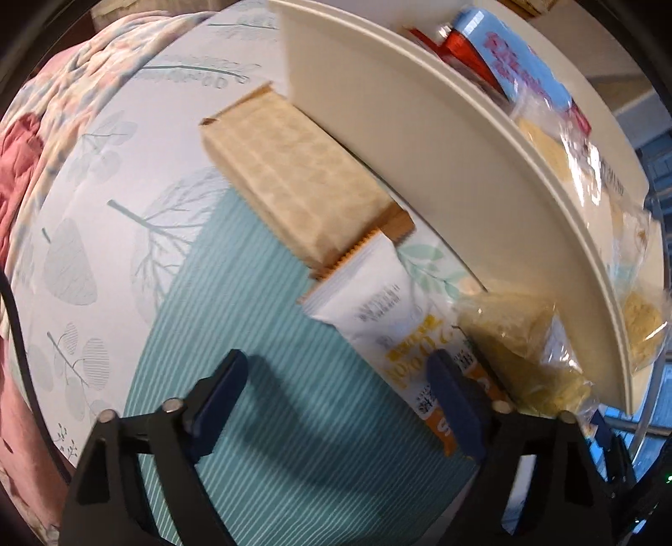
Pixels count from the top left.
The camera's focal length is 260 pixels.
<question>depth from camera for the point at (241, 235)
No need to be exact.</question>
<answer>About 5 in from the camera.</answer>
<question>Has the point at (219, 405) got more than 1 in of space between it and the camera?</question>
<answer>yep</answer>
<question>Compared with the point at (287, 386), is the point at (446, 127) closer to the camera?</question>
<answer>yep</answer>
<question>The point at (192, 122) or the point at (156, 423), which one's closer?</question>
<answer>The point at (156, 423) is closest.</answer>
<question>How far off is the point at (381, 451) from whoever took this picture? No need to be exact.</question>
<answer>It's 4 in away.</answer>
